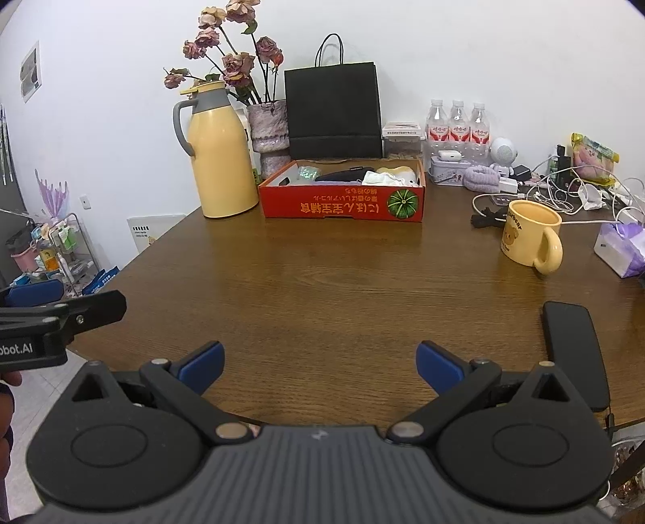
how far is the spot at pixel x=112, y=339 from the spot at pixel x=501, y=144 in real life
The distance separating the spot at pixel x=501, y=144 and the spot at pixel x=112, y=339 is roughly 96.6 centimeters.
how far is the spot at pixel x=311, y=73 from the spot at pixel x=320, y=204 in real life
The distance separating the spot at pixel x=320, y=204 and the spot at pixel x=311, y=73 is roughly 40.0 centimeters.
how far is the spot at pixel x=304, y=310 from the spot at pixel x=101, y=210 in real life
The distance separating the spot at pixel x=101, y=210 and the spot at pixel x=304, y=310 is roughly 153.0 centimeters.
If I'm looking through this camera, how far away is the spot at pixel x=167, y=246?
The spot at pixel x=167, y=246 appears at a camera distance of 56.6 centimeters.
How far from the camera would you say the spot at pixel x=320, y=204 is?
The spot at pixel x=320, y=204 appears at a camera distance of 56.8 centimeters.
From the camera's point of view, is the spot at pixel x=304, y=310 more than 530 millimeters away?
nope
